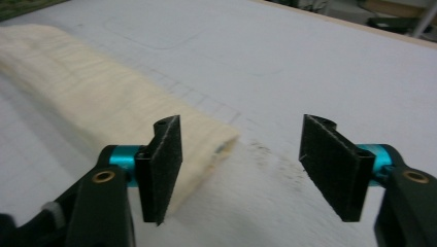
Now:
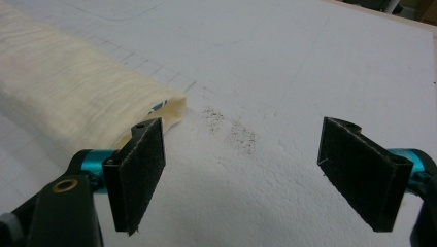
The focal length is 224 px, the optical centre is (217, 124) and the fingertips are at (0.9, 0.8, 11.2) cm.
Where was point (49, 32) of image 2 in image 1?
[109, 63]
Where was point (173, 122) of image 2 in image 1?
[223, 156]
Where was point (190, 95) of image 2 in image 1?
[235, 127]
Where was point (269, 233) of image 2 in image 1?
out of view
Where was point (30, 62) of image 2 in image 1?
[97, 96]
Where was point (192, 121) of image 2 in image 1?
[239, 154]
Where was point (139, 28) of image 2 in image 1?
[182, 57]
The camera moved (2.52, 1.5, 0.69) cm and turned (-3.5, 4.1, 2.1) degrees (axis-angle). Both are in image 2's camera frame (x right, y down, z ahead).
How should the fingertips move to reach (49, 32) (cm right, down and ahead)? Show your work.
In image 1: (109, 63)
Lens distortion: small
Without the rotation = (109, 63) rotated by (3.5, -4.1, -2.1) degrees = (84, 50)
Shift in x = 84 − 49 = 35 px
Pixels from centre = 84 − 217 = -133 px
Depth = (focal length × move right − pixels from centre × move ahead) ÷ shift = (224 × 2.52 − (-133) × 0.69) ÷ 35 = (564.48 − (-91.77)) ÷ 35 = 656.25 ÷ 35 = 18.8 cm
Right of the camera = (x − centre x) × depth ÷ focal length = (49 − 217) × 18.8 ÷ 224 = -14.1 cm
Down from the camera = (y − centre y) × depth ÷ focal length = (32 − 124) × 18.8 ÷ 224 = -7.7 cm
Offset = (right, down, depth) − fingertips = (-14.1, -7.7, 18.8) − (0.9, 0.8, 11.2) = (-15.0, -8.5, 7.6) cm
Between the fingers? no
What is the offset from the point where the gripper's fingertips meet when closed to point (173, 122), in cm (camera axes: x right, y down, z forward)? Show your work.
In image 1: (223, 156)
Lens distortion: small
Without the rotation = (223, 156) rotated by (3.5, -4.1, -2.1) degrees = (208, 142)
Shift in x = 208 − 173 = 35 px
Pixels from centre = 208 − 217 = -9 px
Depth = (focal length × move right − pixels from centre × move ahead) ÷ shift = (224 × 2.52 − (-9) × 0.69) ÷ 35 = (564.48 − (-6.21)) ÷ 35 = 570.69 ÷ 35 = 16.3 cm
Right of the camera = (x − centre x) × depth ÷ focal length = (173 − 217) × 16.3 ÷ 224 = -3.2 cm
Down from the camera = (y − centre y) × depth ÷ focal length = (122 − 124) × 16.3 ÷ 224 = -0.1 cm
Offset = (right, down, depth) − fingertips = (-3.2, -0.1, 16.3) − (0.9, 0.8, 11.2) = (-4.1, -0.9, 5.1) cm
Between the fingers? no
